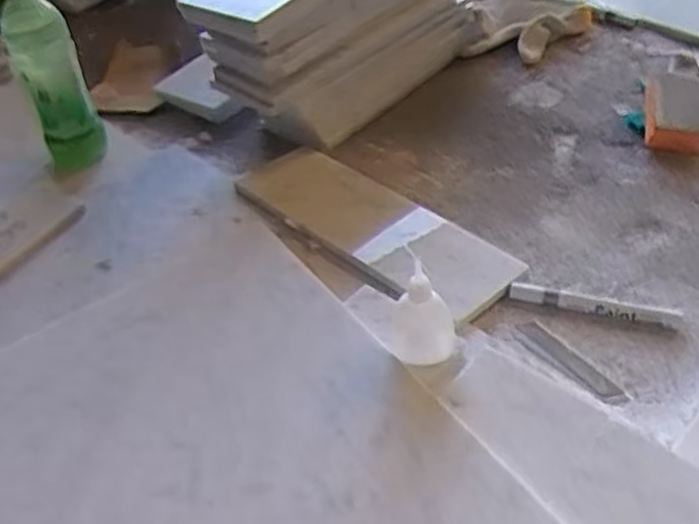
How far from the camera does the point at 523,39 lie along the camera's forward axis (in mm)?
921

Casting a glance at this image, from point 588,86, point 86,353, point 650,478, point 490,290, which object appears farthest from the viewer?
point 588,86

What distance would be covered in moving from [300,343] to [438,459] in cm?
14.0

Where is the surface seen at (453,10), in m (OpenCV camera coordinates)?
(0.122, -0.296, 0.892)

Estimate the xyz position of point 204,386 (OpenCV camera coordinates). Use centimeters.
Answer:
(-10.3, 8.8, 55.0)

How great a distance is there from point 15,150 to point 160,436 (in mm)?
530

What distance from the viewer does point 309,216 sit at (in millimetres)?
768

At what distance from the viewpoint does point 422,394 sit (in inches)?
20.78

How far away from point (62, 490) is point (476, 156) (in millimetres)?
516

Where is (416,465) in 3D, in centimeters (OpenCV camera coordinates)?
(4.2, 12.9, 48.4)

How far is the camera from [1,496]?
50.5cm

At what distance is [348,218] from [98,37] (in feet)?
1.863

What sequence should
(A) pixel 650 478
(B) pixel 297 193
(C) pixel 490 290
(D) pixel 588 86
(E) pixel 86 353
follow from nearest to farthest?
(A) pixel 650 478
(E) pixel 86 353
(C) pixel 490 290
(B) pixel 297 193
(D) pixel 588 86

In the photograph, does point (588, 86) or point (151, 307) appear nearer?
point (151, 307)

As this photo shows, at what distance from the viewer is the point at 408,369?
54.7 cm

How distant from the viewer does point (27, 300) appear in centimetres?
72.1

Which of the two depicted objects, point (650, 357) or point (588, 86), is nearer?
point (650, 357)

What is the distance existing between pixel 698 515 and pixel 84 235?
23.95 inches

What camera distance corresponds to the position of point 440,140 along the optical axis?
2.774ft

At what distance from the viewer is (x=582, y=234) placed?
716 mm

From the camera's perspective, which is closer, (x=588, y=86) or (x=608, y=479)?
(x=608, y=479)

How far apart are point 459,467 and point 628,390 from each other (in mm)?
185

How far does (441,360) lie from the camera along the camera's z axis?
55.1 cm
